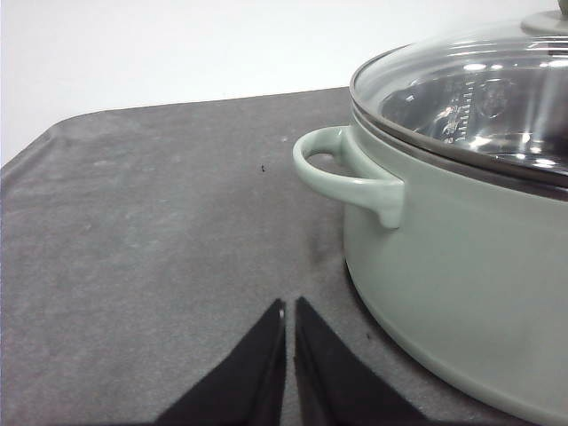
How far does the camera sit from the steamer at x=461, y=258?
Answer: 6.5 in
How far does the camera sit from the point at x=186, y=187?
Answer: 18.0 in
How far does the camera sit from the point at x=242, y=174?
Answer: 18.6 in
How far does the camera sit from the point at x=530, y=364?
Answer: 6.6 in
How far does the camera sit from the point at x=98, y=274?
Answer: 13.3 in
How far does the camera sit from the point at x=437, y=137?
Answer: 12.2 in
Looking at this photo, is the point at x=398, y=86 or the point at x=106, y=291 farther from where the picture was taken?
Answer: the point at x=106, y=291
